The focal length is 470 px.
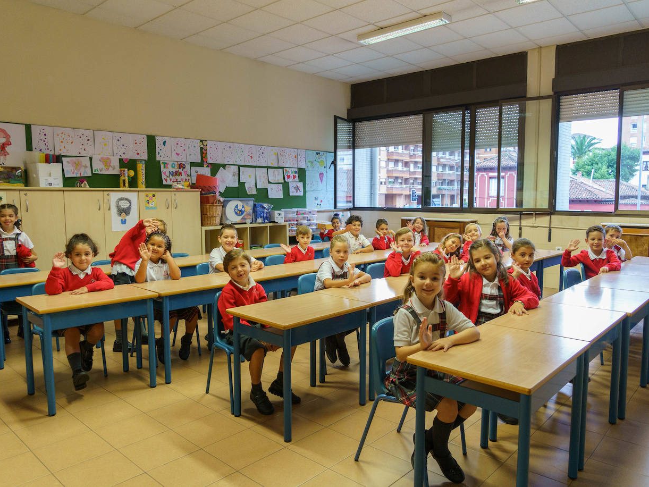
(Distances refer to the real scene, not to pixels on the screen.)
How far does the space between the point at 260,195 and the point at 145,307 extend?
4363 millimetres

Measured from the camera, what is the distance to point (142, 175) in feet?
19.5

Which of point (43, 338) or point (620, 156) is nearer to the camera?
point (43, 338)

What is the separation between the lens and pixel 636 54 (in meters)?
5.94

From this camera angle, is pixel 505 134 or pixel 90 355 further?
pixel 505 134

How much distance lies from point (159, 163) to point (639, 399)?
568cm

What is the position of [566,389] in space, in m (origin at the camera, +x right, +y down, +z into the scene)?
(1.66, 1.00, 3.19)

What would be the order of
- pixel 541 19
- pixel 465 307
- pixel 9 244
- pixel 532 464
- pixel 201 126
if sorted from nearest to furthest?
pixel 532 464 → pixel 465 307 → pixel 9 244 → pixel 541 19 → pixel 201 126

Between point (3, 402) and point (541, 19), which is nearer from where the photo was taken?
point (3, 402)

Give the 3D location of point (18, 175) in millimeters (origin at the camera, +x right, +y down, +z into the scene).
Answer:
(-3164, -702, 5008)

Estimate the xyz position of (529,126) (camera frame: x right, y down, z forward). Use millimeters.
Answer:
(3015, -1721, 6869)

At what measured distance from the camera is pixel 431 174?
320 inches

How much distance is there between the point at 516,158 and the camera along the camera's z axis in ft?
23.0

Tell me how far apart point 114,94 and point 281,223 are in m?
2.80

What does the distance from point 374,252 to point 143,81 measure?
11.9 feet

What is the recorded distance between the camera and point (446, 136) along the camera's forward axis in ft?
25.7

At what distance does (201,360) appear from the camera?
3.92 meters

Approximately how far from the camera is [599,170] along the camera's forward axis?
6.48m

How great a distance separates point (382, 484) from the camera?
213cm

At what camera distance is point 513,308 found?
2.57 metres

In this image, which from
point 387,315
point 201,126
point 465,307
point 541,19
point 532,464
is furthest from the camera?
point 201,126

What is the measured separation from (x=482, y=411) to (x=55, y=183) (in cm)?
477

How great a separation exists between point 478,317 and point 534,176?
193 inches
